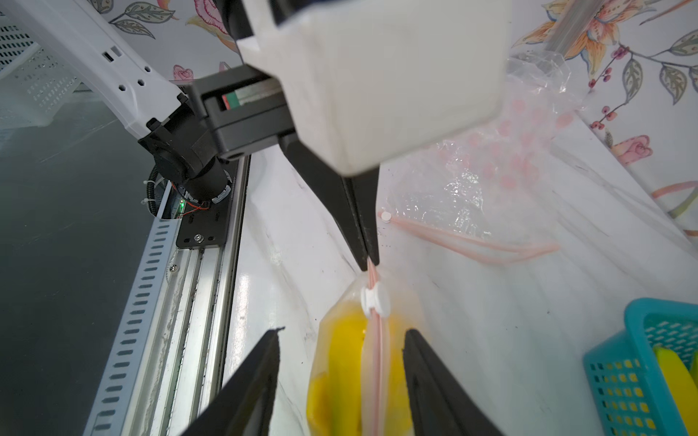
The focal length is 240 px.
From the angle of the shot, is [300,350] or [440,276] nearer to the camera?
[300,350]

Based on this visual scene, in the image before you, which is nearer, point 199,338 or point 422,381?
point 422,381

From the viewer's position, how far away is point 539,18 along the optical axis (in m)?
0.541

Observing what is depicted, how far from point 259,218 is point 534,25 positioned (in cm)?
71.4

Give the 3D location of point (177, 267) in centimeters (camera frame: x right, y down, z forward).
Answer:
(-23.5, 7.8, 35.1)

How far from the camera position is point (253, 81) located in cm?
9.5

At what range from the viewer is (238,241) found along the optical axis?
15.03 inches

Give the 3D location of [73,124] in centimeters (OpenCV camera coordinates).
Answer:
(-55.4, -16.1, 50.3)

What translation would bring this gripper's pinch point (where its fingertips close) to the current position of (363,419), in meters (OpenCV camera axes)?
(0.009, 0.032, 0.007)

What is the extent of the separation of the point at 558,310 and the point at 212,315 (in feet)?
1.519

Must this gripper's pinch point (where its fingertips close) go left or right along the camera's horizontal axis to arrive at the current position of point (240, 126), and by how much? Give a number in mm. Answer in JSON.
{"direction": "left", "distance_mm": 38}

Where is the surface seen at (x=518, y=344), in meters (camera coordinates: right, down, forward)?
(0.223, 0.159, 0.305)

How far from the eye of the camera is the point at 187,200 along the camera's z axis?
1.316 ft

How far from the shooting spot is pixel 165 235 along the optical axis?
378mm

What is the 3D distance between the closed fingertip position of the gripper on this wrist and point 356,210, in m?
0.054

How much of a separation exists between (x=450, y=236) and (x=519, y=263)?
0.335 feet

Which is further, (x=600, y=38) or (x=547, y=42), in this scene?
(x=547, y=42)

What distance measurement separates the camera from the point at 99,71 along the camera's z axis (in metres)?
0.243

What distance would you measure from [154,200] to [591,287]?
677 millimetres

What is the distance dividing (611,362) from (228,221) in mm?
499

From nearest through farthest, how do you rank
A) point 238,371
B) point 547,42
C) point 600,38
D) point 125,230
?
point 238,371 → point 125,230 → point 600,38 → point 547,42

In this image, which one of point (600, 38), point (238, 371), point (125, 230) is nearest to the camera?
point (238, 371)

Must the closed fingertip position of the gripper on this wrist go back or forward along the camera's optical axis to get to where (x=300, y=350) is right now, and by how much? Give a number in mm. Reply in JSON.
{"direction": "forward", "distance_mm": 204}

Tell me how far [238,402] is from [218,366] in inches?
11.59

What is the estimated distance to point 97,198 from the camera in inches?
16.18

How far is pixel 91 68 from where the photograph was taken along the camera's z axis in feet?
0.789

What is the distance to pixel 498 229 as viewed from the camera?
385 millimetres
